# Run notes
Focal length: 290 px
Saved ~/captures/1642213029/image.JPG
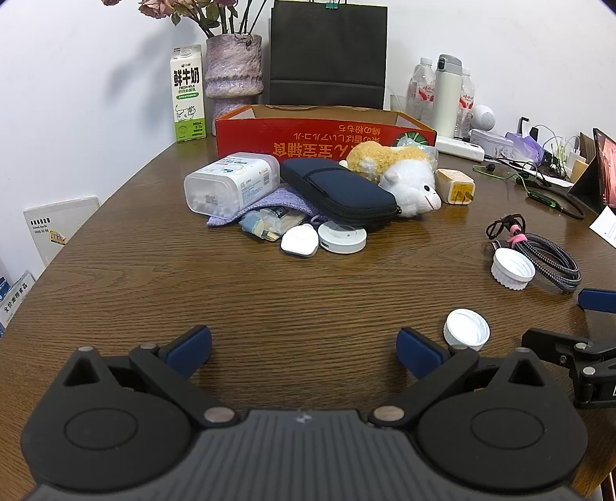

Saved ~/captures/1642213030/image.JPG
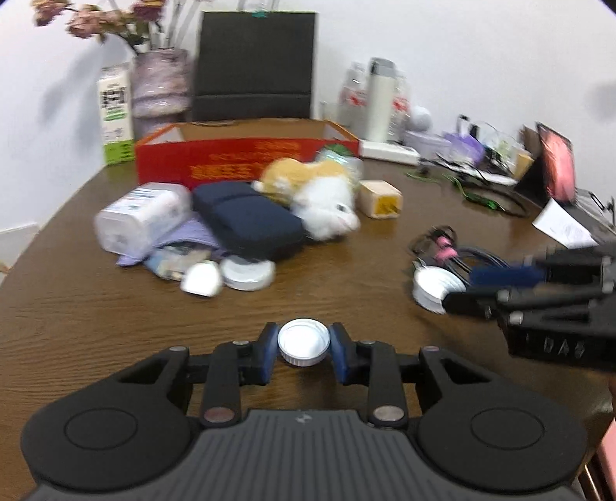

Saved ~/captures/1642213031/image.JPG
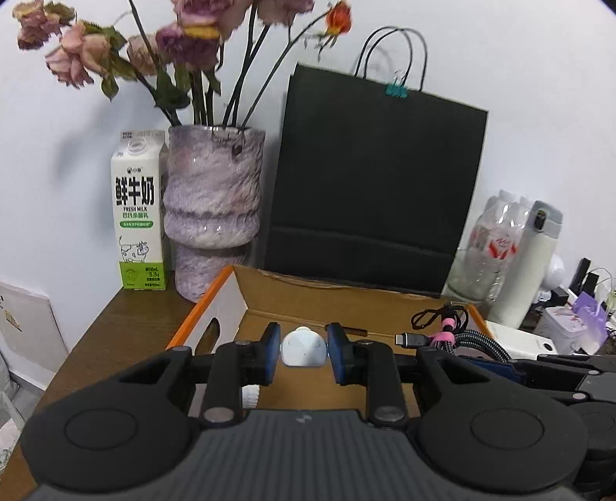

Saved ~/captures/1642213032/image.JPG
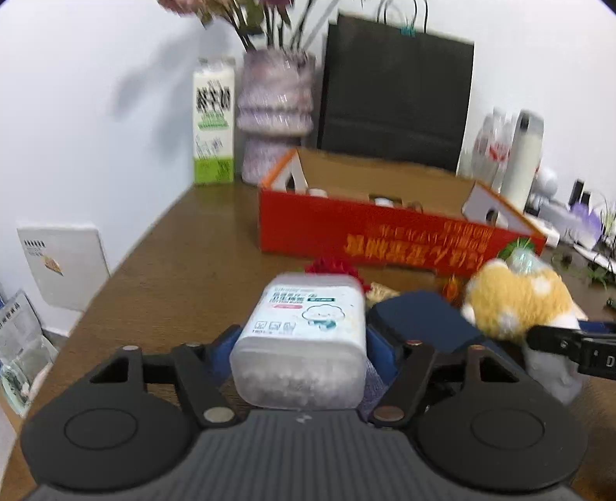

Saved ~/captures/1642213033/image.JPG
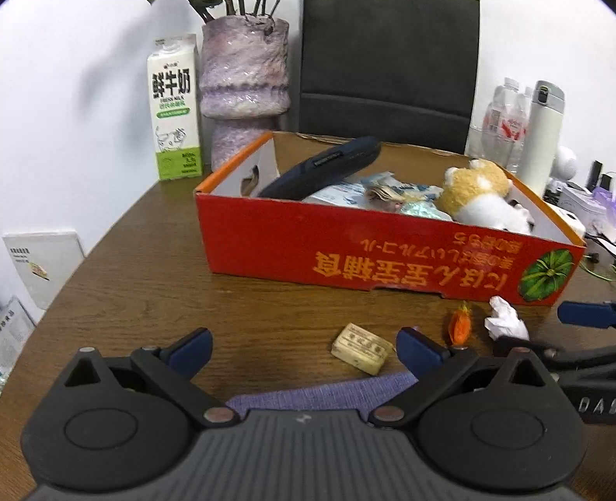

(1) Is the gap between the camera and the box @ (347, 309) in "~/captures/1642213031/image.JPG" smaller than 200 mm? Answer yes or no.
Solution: no
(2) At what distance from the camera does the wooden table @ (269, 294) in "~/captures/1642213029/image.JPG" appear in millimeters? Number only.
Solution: 189
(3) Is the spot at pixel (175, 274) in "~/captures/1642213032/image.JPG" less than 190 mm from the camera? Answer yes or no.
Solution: no
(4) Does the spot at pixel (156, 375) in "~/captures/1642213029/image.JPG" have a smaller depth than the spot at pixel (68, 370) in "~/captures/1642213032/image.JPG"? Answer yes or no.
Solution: yes
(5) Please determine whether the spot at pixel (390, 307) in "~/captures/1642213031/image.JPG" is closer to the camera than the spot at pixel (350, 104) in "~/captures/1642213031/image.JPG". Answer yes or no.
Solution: no
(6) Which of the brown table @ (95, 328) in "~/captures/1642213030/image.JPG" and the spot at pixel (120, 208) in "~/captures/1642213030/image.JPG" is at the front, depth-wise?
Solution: brown table @ (95, 328) in "~/captures/1642213030/image.JPG"
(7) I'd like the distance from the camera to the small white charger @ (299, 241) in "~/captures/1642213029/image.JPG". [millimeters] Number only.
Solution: 223
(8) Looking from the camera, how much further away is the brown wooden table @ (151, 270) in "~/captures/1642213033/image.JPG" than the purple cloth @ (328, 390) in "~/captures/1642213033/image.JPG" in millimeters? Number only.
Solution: 83
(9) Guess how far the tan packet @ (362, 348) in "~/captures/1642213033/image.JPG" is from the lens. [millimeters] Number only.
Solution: 161
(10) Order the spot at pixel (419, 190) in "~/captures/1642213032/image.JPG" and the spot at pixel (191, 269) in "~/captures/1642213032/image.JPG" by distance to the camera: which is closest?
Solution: spot at pixel (191, 269) in "~/captures/1642213032/image.JPG"
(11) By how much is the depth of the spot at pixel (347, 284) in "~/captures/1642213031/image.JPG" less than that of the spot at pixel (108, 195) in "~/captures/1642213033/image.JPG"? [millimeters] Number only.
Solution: 161
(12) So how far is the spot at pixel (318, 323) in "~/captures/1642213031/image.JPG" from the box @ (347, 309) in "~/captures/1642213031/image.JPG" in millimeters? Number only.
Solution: 45
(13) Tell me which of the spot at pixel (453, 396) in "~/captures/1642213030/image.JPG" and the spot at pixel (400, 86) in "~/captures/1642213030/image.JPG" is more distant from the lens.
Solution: spot at pixel (400, 86) in "~/captures/1642213030/image.JPG"
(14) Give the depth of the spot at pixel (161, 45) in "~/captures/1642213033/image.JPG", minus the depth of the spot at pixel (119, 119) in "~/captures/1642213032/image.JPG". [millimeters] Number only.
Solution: -202
